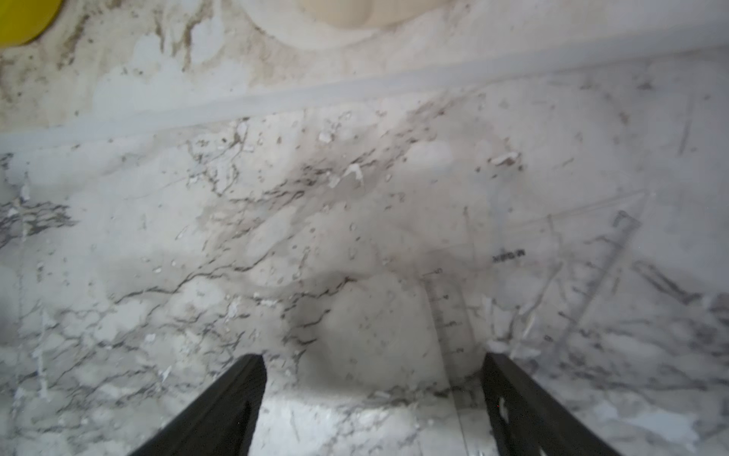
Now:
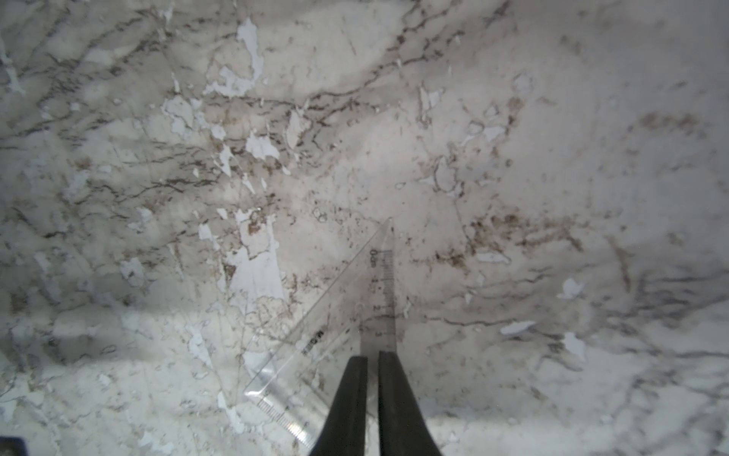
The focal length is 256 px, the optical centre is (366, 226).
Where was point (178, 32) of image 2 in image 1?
[170, 390]
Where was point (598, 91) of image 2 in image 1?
out of view
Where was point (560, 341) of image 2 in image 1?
out of view
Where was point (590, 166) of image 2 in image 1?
out of view
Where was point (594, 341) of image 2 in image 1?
out of view
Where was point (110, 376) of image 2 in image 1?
out of view
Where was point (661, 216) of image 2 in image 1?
out of view
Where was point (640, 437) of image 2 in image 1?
out of view
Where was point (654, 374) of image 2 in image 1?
out of view
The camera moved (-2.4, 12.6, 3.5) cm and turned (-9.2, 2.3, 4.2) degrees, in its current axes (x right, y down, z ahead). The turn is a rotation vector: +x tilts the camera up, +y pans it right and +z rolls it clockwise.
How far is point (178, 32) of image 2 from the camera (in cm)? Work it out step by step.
Match in image 1: (170, 390)
Lens distortion: small, but non-square pixels can throw off triangulation
Depth ≈ 9.3 cm
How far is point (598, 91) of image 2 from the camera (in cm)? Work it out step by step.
Match in image 1: out of view, so can't triangulate
Depth ≈ 8.0 cm
